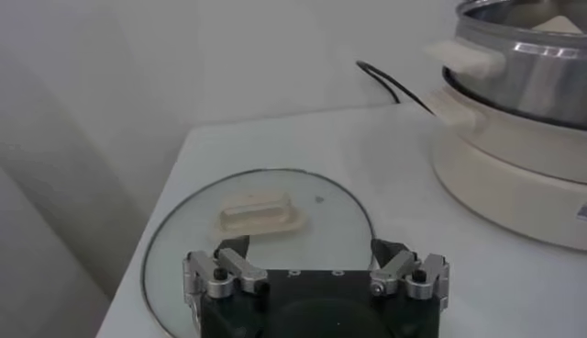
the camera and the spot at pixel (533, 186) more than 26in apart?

Nope

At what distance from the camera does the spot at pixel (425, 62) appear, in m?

About 0.615m

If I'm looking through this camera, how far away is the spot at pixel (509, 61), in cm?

About 28.3cm

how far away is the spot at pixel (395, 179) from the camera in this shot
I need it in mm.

About 455mm

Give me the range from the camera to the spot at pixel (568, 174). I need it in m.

About 0.290m

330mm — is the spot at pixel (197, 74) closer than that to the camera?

Nope

